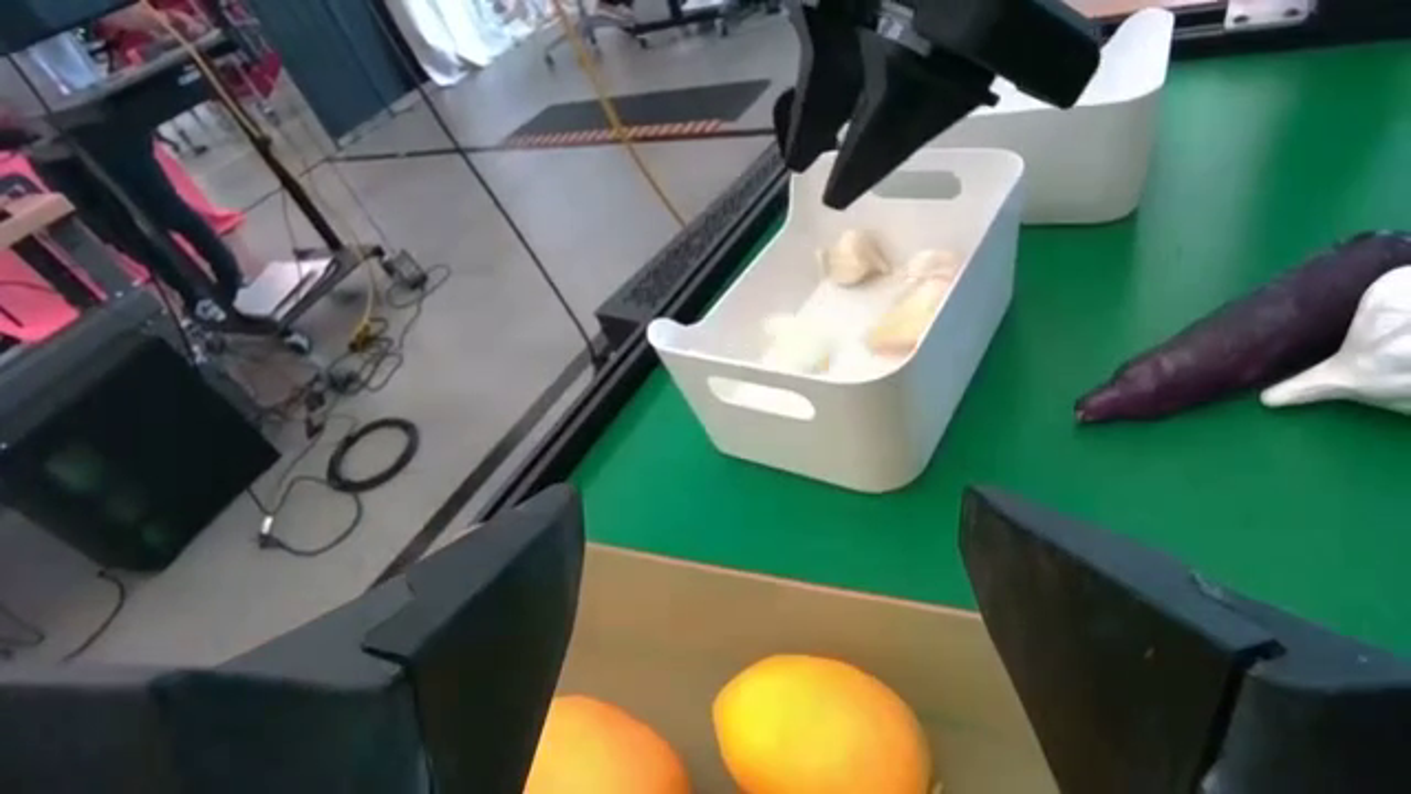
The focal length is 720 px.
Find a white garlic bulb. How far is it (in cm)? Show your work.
Position in the image: (854, 261)
Edges: (824, 268), (879, 247)
Span in pixels = sqrt((879 - 824)^2 + (268 - 247)^2) = 59 px
Actual span ≈ 3.8 cm
Depth = focal length * actual span / span in pixels = 720 * 3.8 / 59 = 46.4 cm
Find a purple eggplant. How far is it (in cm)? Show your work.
Position in the image: (1275, 329)
Edges: (1231, 303), (1273, 381)
Span in pixels = sqrt((1273 - 1231)^2 + (381 - 303)^2) = 89 px
Actual span ≈ 3.9 cm
Depth = focal length * actual span / span in pixels = 720 * 3.9 / 89 = 31.6 cm
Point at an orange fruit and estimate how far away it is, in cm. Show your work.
Position in the image: (821, 735)
Edges: (715, 724), (918, 724)
Span in pixels = 918 - 715 = 203 px
Actual span ≈ 6.7 cm
Depth = focal length * actual span / span in pixels = 720 * 6.7 / 203 = 23.8 cm
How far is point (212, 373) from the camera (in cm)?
207.4
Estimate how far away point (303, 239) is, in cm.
332.9
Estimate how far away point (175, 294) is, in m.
2.57
